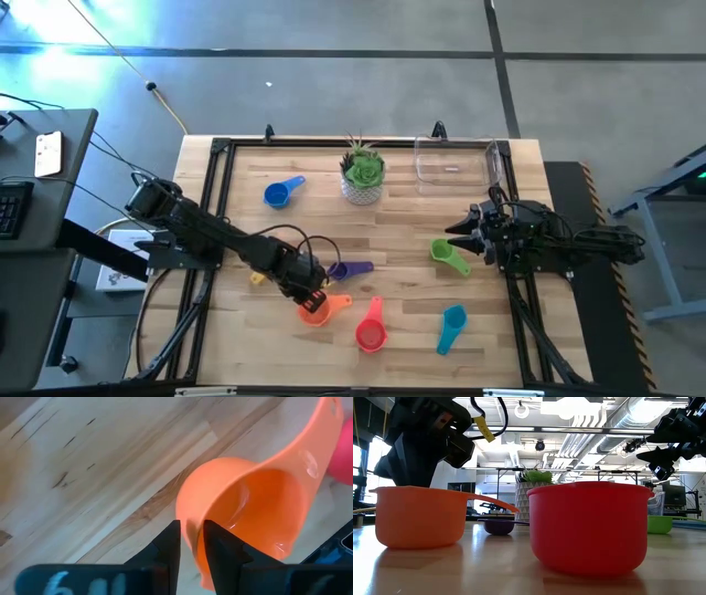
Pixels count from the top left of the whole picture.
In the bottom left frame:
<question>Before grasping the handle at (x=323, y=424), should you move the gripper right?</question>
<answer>Yes</answer>
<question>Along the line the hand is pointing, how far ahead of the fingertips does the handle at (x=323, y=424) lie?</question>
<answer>1.5 cm</answer>
